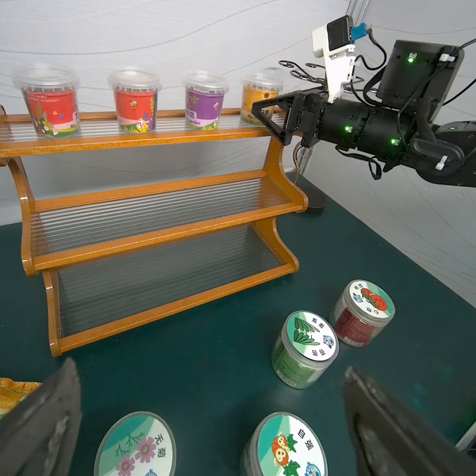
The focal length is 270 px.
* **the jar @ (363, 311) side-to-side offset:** Right: 257 mm.
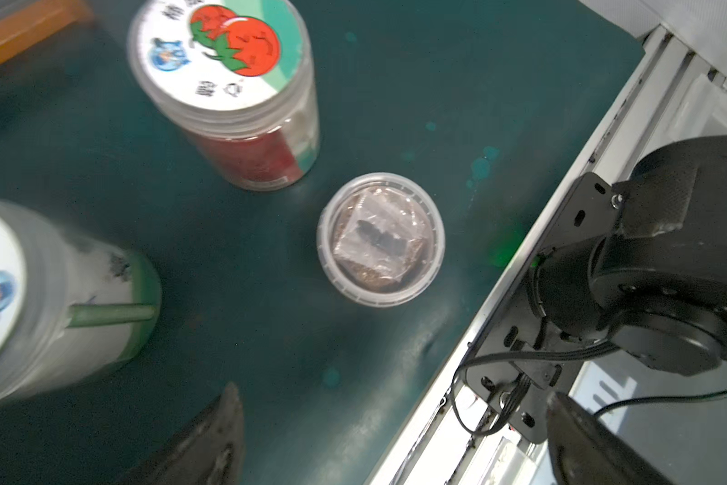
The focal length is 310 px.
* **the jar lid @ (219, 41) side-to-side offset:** Left: 87 mm.
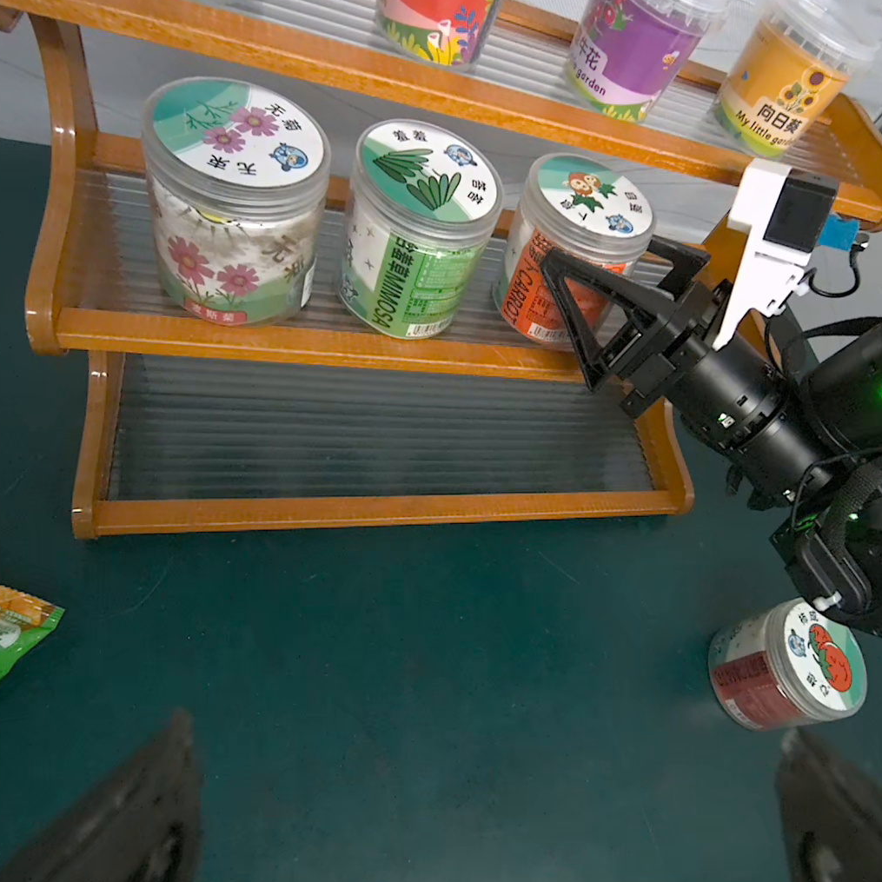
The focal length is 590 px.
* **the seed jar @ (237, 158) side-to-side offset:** Left: 116 mm.
